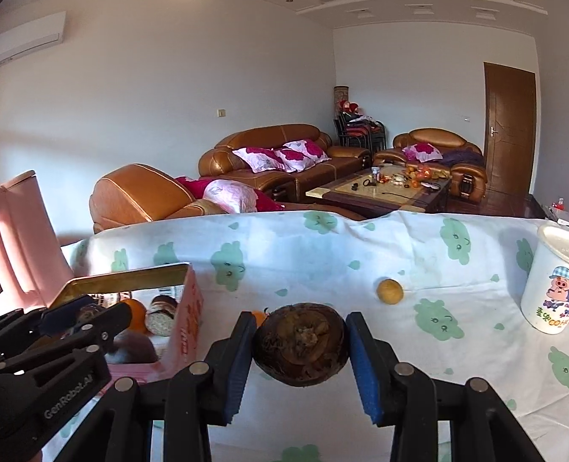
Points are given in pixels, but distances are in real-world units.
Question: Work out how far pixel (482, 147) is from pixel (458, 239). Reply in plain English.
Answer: Pixel (458, 239) lies at a distance from pixel (482, 147) of about 419 cm.

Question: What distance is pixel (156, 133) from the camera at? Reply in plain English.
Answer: The camera is separated from pixel (156, 133) by 222 cm.

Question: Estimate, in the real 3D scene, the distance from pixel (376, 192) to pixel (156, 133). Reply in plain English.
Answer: Pixel (376, 192) and pixel (156, 133) are 207 cm apart.

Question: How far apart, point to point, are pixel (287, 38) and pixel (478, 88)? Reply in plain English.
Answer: The segment joining pixel (287, 38) and pixel (478, 88) has a length of 301 cm.

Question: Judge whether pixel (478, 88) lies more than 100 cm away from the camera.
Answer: Yes.

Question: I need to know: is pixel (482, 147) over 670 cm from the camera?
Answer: No.

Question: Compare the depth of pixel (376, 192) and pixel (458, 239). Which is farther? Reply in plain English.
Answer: Given pixel (376, 192) and pixel (458, 239), the farther one from the lens is pixel (376, 192).

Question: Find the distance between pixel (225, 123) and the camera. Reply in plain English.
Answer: Pixel (225, 123) sits 279 cm from the camera.

